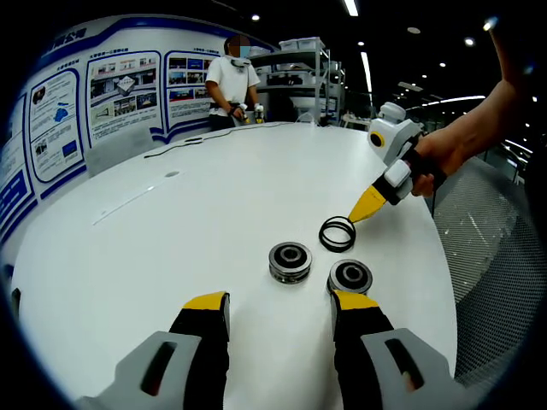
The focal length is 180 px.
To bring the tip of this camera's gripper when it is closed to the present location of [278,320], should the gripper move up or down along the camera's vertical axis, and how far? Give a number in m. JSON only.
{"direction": "down", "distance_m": 0.033}

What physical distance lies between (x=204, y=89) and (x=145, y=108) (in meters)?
0.930

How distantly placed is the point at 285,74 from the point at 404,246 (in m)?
2.671

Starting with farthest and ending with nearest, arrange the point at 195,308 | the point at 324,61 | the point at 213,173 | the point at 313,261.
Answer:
the point at 324,61, the point at 213,173, the point at 313,261, the point at 195,308

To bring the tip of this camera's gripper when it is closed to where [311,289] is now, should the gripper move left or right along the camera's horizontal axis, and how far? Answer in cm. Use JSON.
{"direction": "right", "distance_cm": 2.8}

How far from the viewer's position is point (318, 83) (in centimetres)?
186.4

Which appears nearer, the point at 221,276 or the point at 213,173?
the point at 221,276

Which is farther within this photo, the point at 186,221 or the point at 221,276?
the point at 186,221

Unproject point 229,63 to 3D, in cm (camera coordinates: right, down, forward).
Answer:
(-43.0, -130.6, 118.0)

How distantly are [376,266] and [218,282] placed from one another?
6.67 inches

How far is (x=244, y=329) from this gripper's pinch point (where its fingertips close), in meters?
0.048

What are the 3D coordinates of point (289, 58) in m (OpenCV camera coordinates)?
(0.168, -2.213, 1.953)

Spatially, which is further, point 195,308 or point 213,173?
point 213,173

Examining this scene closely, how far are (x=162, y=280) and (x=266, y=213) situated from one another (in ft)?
0.547

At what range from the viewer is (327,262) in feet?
0.603

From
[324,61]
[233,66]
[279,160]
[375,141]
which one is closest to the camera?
[375,141]

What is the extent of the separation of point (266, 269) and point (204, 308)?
0.102m

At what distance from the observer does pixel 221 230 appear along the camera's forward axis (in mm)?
229

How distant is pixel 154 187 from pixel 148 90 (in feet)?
6.518

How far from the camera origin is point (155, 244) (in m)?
0.198

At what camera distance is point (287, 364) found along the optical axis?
0.096 m

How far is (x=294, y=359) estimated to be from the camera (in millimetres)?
99

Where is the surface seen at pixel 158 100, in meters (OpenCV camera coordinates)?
(-1.401, -1.290, 1.491)

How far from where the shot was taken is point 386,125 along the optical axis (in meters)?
0.204

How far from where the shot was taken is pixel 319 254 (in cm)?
19.5

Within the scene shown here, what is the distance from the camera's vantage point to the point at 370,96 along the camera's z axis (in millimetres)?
3871

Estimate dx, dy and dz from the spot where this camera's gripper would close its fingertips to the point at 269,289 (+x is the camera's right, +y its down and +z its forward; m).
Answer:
(-0.011, 0.015, 0.040)
